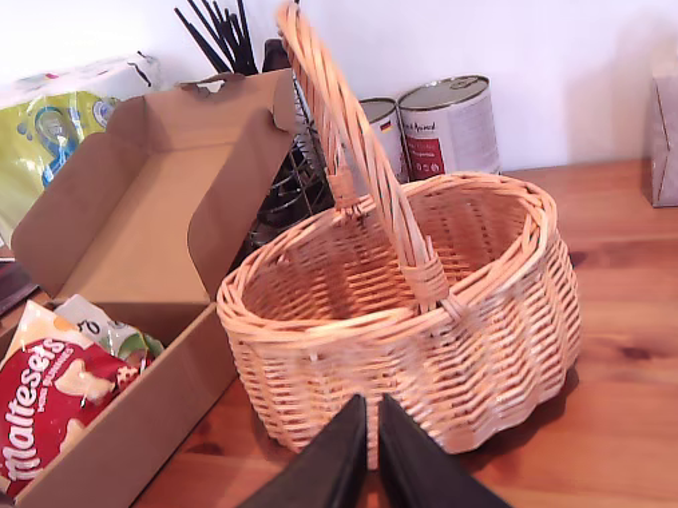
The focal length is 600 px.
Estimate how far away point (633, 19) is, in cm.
59.6
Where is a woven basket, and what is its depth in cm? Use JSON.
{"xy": [395, 324], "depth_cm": 29.7}
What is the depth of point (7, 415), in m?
0.395
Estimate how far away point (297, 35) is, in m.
0.301
